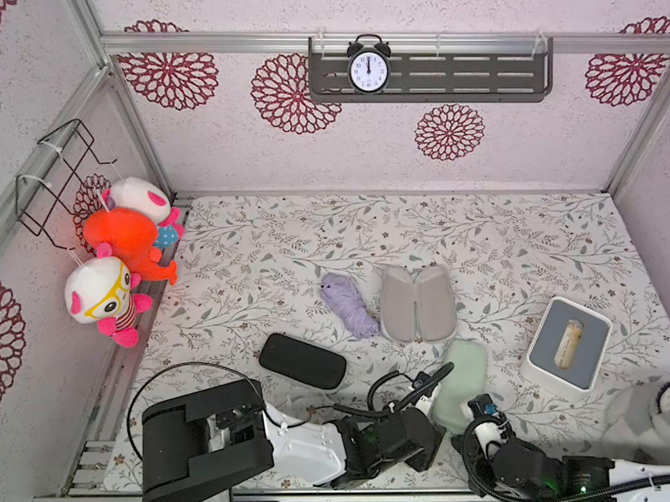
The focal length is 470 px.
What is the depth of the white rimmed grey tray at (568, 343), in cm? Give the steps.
Edges: (534, 329), (602, 357)
Physical span ~ 13.7 cm
Span in the image = sqrt((602 - 534)**2 + (357 - 329)**2) = 74 px
Distance = focal length * physical span / span in the image = 470 * 13.7 / 74 = 87.0 cm
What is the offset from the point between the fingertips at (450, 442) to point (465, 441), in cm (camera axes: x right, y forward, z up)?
1.6, -5.0, 2.3
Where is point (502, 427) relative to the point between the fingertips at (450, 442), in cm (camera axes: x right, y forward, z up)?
6.1, -10.8, 6.9
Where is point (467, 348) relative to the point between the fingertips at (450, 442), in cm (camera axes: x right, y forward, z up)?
4.9, 9.0, 14.5
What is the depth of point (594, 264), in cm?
109.7
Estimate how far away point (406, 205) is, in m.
1.23
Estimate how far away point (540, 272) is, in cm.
108.8
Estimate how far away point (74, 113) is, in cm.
86.2
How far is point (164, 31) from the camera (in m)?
0.94
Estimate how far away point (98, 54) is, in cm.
94.1
